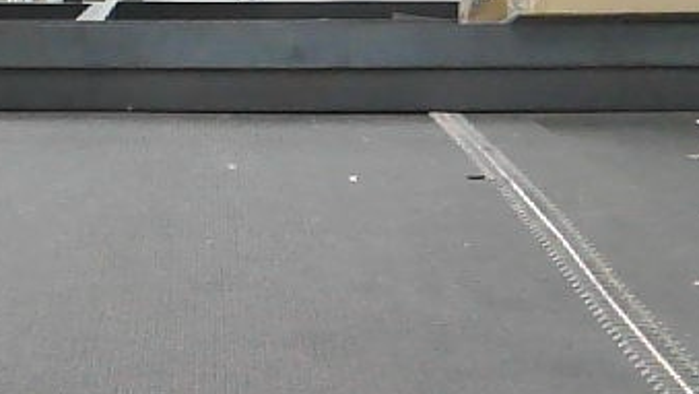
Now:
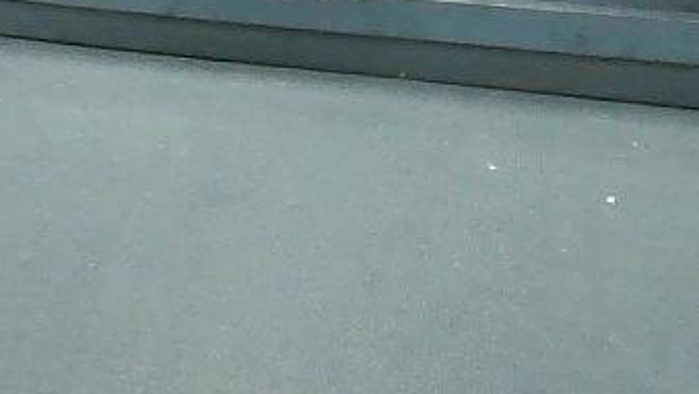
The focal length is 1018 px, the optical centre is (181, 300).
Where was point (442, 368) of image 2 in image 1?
[210, 326]
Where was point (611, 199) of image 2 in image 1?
[353, 178]
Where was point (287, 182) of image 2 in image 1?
[17, 195]
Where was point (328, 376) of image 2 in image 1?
[82, 348]
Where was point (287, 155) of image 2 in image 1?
[15, 175]
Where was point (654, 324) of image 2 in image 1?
[421, 266]
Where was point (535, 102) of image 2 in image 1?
[264, 118]
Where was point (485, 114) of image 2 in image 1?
[217, 129]
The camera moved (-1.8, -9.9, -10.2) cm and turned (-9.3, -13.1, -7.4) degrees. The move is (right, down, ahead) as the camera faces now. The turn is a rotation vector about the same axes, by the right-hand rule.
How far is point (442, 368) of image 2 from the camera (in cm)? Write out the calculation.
Same point in image 1: (210, 326)
Lens distortion: small
With the camera's turn undone = (210, 326) rotated by (9.3, 13.1, 7.4) degrees = (457, 177)
Parallax in y = 177 - 368 = -191 px
Pixels from centre = 177 - 300 = -123 px
Depth = (focal length × move down - pixels from centre × move ahead) / parallax = (1018 × (-9.9) - (-123) × (-10.2)) / (-191) = (-10078.2 - 1254.6) / (-191) = -11332.8 / (-191) = 59.3 cm
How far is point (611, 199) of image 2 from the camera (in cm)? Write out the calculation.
Same point in image 1: (353, 178)
Lens distortion: small
With the camera's turn undone = (353, 178) rotated by (9.3, 13.1, 7.4) degrees = (645, 32)
Parallax in y = 32 - 199 = -167 px
Pixels from centre = 32 - 300 = -268 px
Depth = (focal length × move down - pixels from centre × move ahead) / parallax = (1018 × (-9.9) - (-268) × (-10.2)) / (-167) = (-10078.2 - 2733.6) / (-167) = -12811.8 / (-167) = 76.7 cm
